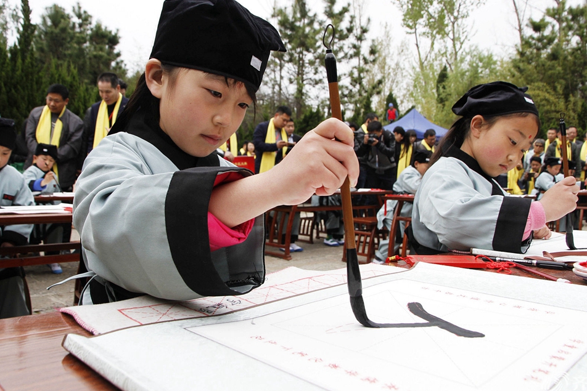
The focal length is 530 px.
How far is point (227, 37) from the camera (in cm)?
74.6
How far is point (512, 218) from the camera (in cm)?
106.4
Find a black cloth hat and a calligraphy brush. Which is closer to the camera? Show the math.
Black cloth hat: pixel (213, 35), depth ~ 74.7 cm
Calligraphy brush: pixel (351, 230), depth ~ 60.3 cm
Comparison: 60.3 < 74.7
Closer to the camera: calligraphy brush
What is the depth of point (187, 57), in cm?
75.0
